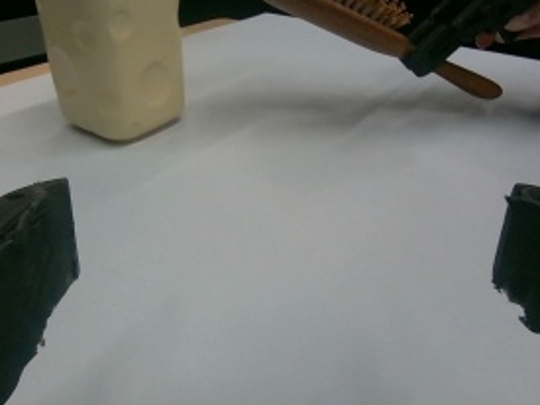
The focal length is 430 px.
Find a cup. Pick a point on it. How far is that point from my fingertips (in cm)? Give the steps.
Where the fingertips would meet: at (281, 209), depth ~ 11.4 cm
Cup: at (108, 12), depth ~ 27.3 cm
Forward = object depth - fingertip depth = 27.3 - 11.4 = 15.9 cm
Right of the fingertips ~ -9.7 cm
Down from the fingertips ~ -11.6 cm
Distance = sqrt(forward**2 + right**2 + down**2) = sqrt(15.9**2 + (-9.7)**2 + (-11.6)**2) = 21.9 cm
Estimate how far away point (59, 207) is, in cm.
8.4
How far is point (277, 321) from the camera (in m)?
0.193
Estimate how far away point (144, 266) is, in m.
0.221
